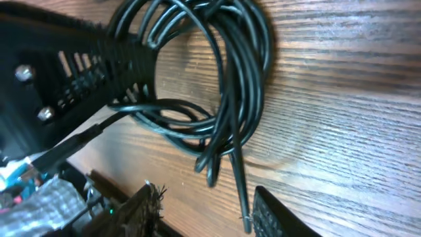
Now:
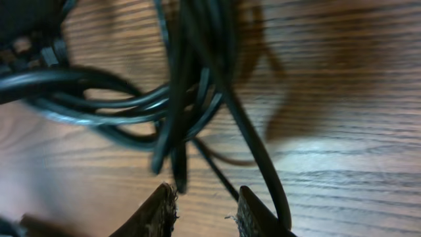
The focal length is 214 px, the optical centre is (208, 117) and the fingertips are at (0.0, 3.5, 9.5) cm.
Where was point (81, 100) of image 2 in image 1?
[159, 117]
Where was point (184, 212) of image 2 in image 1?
[215, 197]
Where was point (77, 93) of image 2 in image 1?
[158, 112]
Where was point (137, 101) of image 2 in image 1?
[193, 123]
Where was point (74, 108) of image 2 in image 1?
[155, 122]
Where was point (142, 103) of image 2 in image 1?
[196, 125]
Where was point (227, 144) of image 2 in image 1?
[254, 157]
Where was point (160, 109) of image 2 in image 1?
[206, 133]
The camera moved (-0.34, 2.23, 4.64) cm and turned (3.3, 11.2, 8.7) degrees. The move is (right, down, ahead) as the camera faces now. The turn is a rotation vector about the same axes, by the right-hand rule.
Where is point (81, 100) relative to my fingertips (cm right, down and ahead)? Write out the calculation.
Same point in image 1: (159, 117)
Lens distortion: small
Without the rotation = (159, 117) rotated by (-3.3, -11.2, -8.7) degrees = (114, 141)
Parallax in y = 141 - 100 = 41 px
Pixels from centre = 141 - 117 = 24 px
Depth = (focal length * move down - pixels from centre * move ahead) / parallax = (214 * 2.23 - 24 * 4.64) / 41 = (477.22 - 111.36) / 41 = 365.86 / 41 = 8.9 cm
Right of the camera = (x - centre x) * depth / focal length = (81 - 208) * 8.9 / 214 = -5.3 cm
Down from the camera = (y - centre y) * depth / focal length = (100 - 117) * 8.9 / 214 = -0.7 cm
Offset = (right, down, depth) - fingertips = (-5.3, -0.7, 8.9) - (0.0, 3.5, 9.5) = (-5.3, -4.2, -0.6) cm
Is that point where the fingertips would close? no
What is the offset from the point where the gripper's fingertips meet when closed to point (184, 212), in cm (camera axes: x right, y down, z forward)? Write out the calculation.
Same point in image 1: (215, 197)
Lens distortion: small
Without the rotation = (215, 197) rotated by (-3.3, -11.2, -8.7) degrees = (186, 213)
Parallax in x = 186 - 184 = 2 px, too small to triangulate
Estimated depth: about 16.9 cm
Right of the camera = (x - centre x) * depth / focal length = (184 - 208) * 16.9 / 214 = -1.9 cm
Down from the camera = (y - centre y) * depth / focal length = (212 - 117) * 16.9 / 214 = 7.5 cm
Offset = (right, down, depth) - fingertips = (-1.9, 7.5, 16.9) - (0.0, 3.5, 9.5) = (-1.9, 4.0, 7.4) cm
Is that point where the fingertips would close? no
